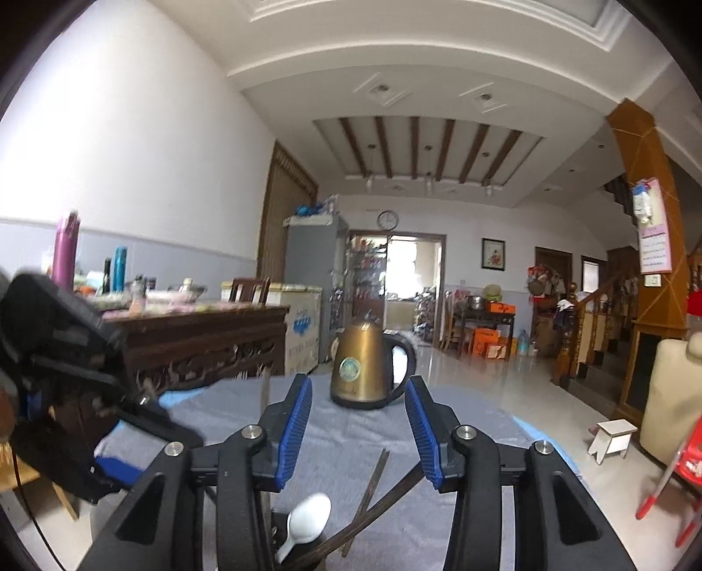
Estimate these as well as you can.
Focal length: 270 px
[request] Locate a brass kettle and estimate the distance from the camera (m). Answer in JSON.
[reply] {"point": [364, 364], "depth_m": 0.60}
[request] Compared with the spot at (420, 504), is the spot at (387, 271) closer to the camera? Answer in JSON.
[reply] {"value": false}
